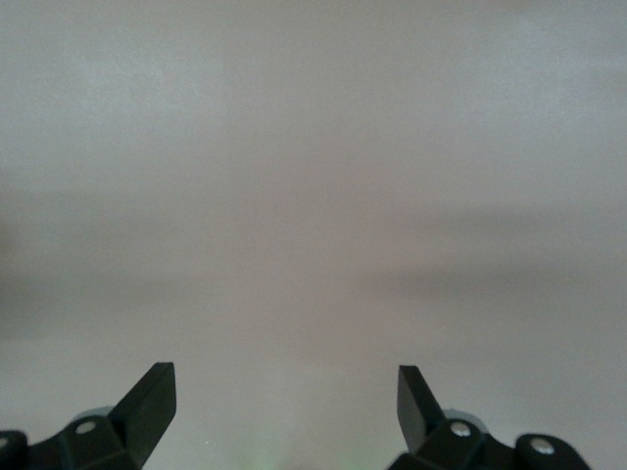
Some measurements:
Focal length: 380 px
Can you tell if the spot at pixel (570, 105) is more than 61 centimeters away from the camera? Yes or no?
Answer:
No
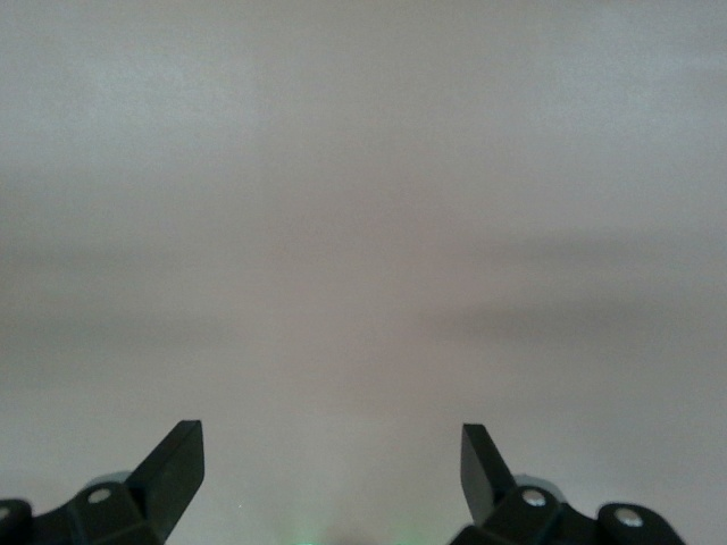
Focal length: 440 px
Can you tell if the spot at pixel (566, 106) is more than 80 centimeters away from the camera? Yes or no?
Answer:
No
